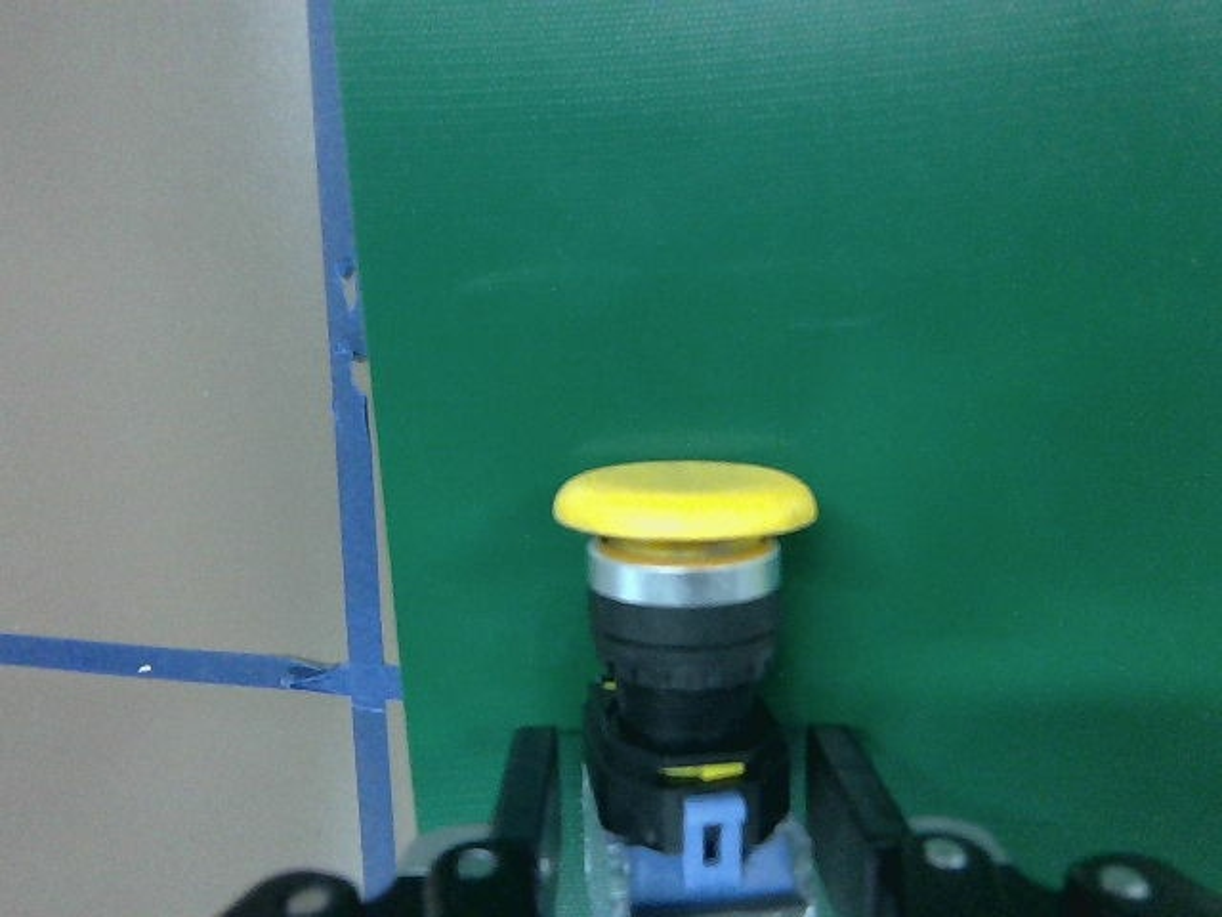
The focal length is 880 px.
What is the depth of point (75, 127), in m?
0.23
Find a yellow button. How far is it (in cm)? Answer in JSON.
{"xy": [642, 501], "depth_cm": 12.9}
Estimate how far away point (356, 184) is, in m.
0.15
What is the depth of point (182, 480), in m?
0.24
